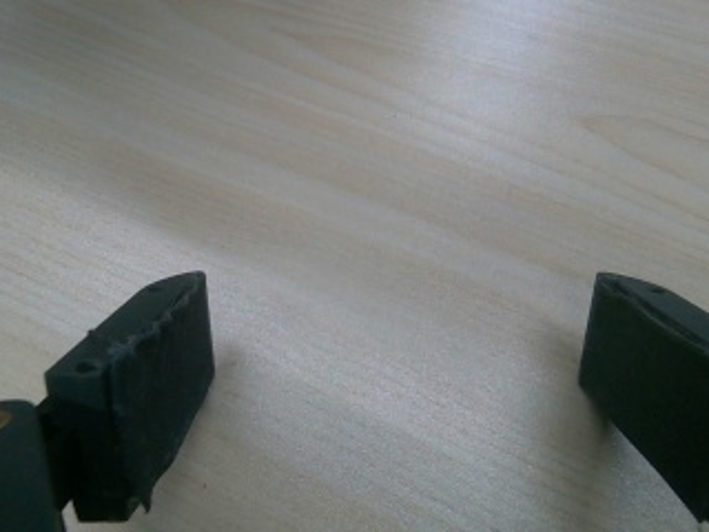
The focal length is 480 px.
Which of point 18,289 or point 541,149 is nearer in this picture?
point 18,289

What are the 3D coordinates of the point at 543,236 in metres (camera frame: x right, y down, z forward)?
(0.046, -0.007, 0.118)

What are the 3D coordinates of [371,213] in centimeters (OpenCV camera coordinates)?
(0.4, -1.3, 12.1)

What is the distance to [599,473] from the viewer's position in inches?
3.64

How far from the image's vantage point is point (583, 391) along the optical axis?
0.326ft

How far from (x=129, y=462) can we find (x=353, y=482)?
0.146ft

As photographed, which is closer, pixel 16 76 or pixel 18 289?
pixel 18 289

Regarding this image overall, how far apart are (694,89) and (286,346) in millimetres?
142

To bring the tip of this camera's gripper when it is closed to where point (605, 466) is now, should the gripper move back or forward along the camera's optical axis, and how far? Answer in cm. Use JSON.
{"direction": "back", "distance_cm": 1.9}

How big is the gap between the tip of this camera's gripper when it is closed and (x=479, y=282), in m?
0.02

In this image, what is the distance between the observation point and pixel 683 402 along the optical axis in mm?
65

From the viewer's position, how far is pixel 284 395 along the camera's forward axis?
0.10 metres

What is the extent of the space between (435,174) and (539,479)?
0.07 m

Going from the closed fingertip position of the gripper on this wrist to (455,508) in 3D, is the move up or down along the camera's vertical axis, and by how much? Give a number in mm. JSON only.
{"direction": "down", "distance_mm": 39}

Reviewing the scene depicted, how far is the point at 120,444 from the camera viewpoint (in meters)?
0.06

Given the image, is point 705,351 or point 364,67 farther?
point 364,67

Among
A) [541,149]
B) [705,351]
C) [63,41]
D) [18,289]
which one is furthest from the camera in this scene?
[63,41]

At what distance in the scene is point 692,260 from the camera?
115 mm

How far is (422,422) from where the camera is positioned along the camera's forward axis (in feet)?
0.32

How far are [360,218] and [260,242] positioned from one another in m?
0.03

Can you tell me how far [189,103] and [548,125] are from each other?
103 mm

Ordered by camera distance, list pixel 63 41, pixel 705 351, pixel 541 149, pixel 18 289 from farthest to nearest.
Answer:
1. pixel 63 41
2. pixel 541 149
3. pixel 18 289
4. pixel 705 351

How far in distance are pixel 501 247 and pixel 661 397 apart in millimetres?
53

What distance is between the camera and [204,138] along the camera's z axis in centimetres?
13.3

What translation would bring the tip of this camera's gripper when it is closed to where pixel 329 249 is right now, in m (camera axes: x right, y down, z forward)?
(-0.015, -0.010, 0.003)

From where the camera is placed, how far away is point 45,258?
0.11m

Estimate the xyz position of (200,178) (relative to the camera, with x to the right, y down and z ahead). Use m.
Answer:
(-0.040, -0.023, 0.126)
